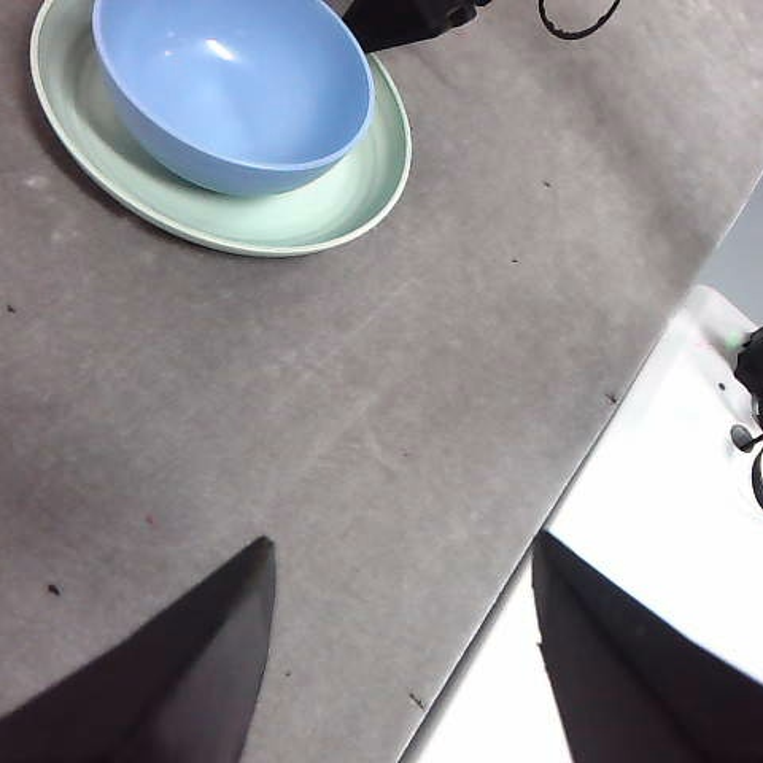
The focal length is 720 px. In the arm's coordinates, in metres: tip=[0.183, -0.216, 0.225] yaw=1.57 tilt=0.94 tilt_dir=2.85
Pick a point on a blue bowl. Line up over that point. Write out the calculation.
Blue bowl: pixel (247, 94)
Where the gripper would land: (221, 700)
Offset right in the picture ~ -0.029 m (measured parallel to the ground, though from here the point appears right of the landing spot)
Offset up in the picture ~ 0.312 m
Picture right, in the arm's axes = (cos(yaw), sin(yaw)) = (cos(1.57), sin(1.57)) = (0.001, 1.000)
Picture up, in the arm's axes = (-sin(yaw), cos(yaw)) = (-1.000, 0.001)
Move = offset right * picture right + offset up * picture up = -0.029 * (0.001, 1.000) + 0.312 * (-1.000, 0.001) = (-0.312, -0.029) m
New position = tip + move = (0.183, -0.216) + (-0.312, -0.029) = (-0.129, -0.245) m
Distance to move = sqrt((-0.312)**2 + (-0.029)**2) = 0.313 m
Lined up before moving (within 0.02 m)? 0.313 >= 0.02, so no
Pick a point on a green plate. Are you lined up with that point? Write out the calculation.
Green plate: pixel (333, 210)
Where the gripper would land: (221, 700)
Offset right in the picture ~ 0.028 m
Offset up in the picture ~ 0.253 m
Picture right, in the arm's axes = (cos(yaw), sin(yaw)) = (cos(1.57), sin(1.57)) = (0.001, 1.000)
Picture up, in the arm's axes = (-sin(yaw), cos(yaw)) = (-1.000, 0.001)
Move = offset right * picture right + offset up * picture up = 0.028 * (0.001, 1.000) + 0.253 * (-1.000, 0.001) = (-0.253, 0.028) m
New position = tip + move = (0.183, -0.216) + (-0.253, 0.028) = (-0.070, -0.188) m
Distance to move = sqrt((-0.253)**2 + 0.028**2) = 0.255 m
Lined up (within 0.02 m)? 0.255 >= 0.02, so no
